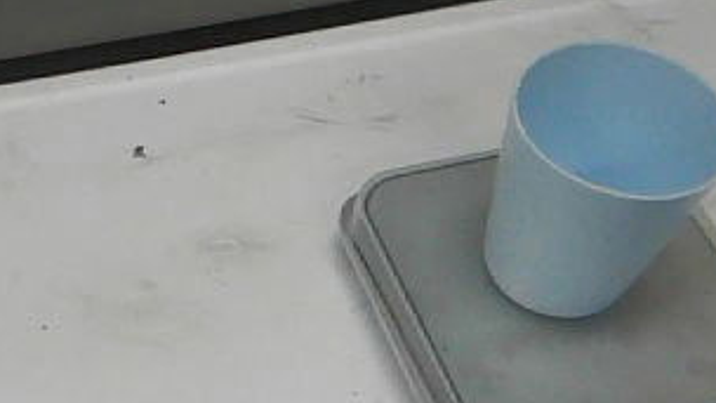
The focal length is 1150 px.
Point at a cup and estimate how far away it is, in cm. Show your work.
Location: (620, 140)
Opposite edges: (504, 291), (667, 60)
Apparent size = sqrt((667 - 504)^2 + (291 - 60)^2) = 283 px
Actual size ≈ 10.0 cm
Distance from the camera = focal length * actual size / apparent size = 1150 * 10.0 / 283 = 40.6 cm
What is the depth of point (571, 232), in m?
0.397
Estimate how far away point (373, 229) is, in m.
0.469
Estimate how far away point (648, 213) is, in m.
0.381
